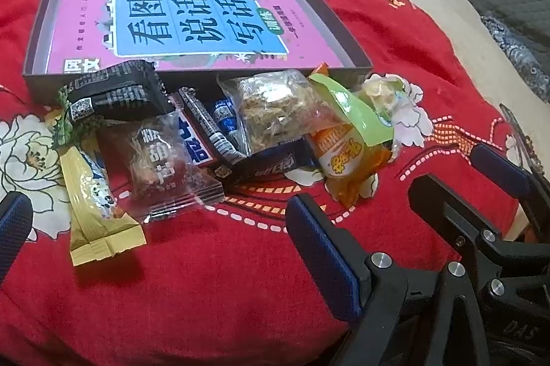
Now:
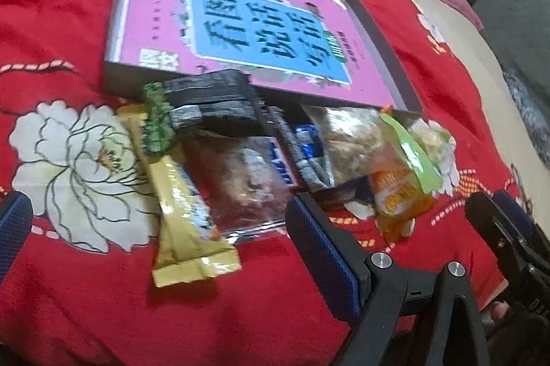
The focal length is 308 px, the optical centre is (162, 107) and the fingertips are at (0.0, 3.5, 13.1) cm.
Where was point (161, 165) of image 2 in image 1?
[68, 156]
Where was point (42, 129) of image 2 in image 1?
out of view
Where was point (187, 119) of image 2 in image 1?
[81, 111]
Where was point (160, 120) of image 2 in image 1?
[64, 116]
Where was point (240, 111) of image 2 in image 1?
[132, 95]
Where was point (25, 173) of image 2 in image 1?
out of view
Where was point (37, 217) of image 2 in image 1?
out of view
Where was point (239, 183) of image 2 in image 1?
[143, 162]
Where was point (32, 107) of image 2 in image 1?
out of view
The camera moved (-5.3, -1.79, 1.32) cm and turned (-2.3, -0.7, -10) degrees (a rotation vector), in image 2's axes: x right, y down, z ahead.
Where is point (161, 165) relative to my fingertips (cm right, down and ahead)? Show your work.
In image 1: (68, 156)
Lens distortion: small
Corrected for the turn = (68, 156) rotated by (2.3, 0.7, 10) degrees = (67, 127)
Disparity in x = 67 - 161 = -94 px
Pixels from centre = 67 - 162 = -95 px
Depth = (focal length × move right - pixels from centre × move ahead) / disparity = (308 × (-5.3) - (-95) × 1.32) / (-94) = (-1632.4 - (-125.4)) / (-94) = -1507 / (-94) = 16.0 cm
Right of the camera = (x - centre x) × depth / focal length = (161 - 162) × 16.0 / 308 = -0.1 cm
Down from the camera = (y - centre y) × depth / focal length = (165 - 107) × 16.0 / 308 = 3.0 cm
From the fingertips = (right, down, depth) - fingertips = (-0.1, 3.0, 16.0) - (0.0, 3.5, 13.1) = (-0.1, -0.5, 2.9) cm
Between the fingers? no
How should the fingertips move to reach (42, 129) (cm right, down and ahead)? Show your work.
In image 1: out of view, so can't triangulate
Depth by eye ≈ 16.6 cm
Right of the camera ≈ -6.9 cm
Down from the camera ≈ 1.3 cm
From the fingertips = (right, down, depth) - fingertips = (-6.9, 1.3, 16.6) - (0.0, 3.5, 13.1) = (-6.9, -2.2, 3.5) cm
Between the fingers? no
